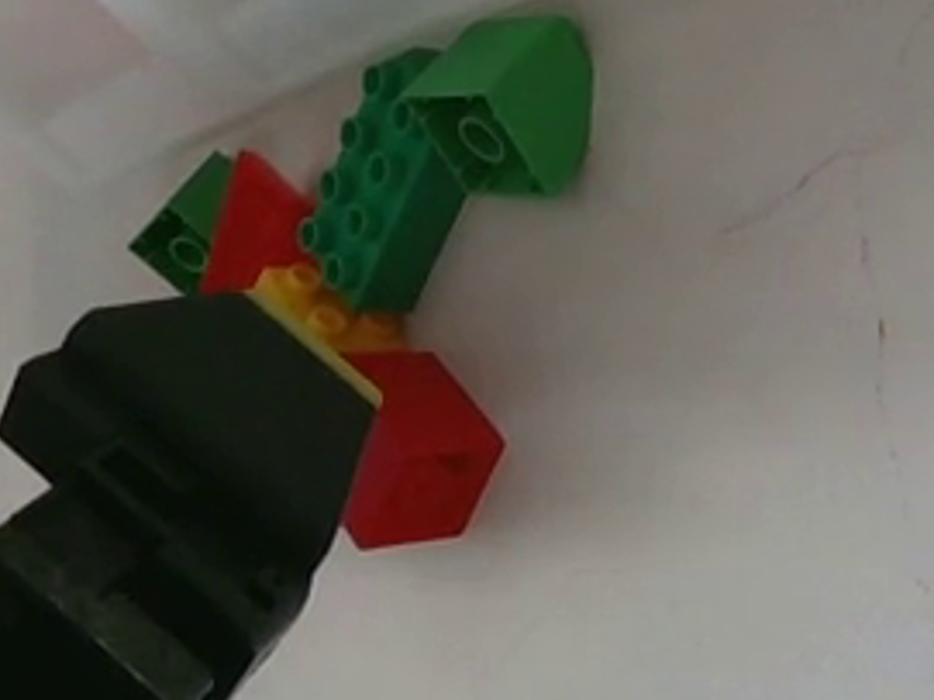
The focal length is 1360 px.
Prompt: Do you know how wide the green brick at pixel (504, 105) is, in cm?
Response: Roughly 4.3 cm.

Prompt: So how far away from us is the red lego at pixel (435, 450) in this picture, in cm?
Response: Roughly 32.5 cm.

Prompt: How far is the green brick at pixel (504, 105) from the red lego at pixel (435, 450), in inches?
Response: Roughly 3.4 in.

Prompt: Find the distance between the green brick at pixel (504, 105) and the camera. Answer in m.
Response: Roughly 0.297 m.

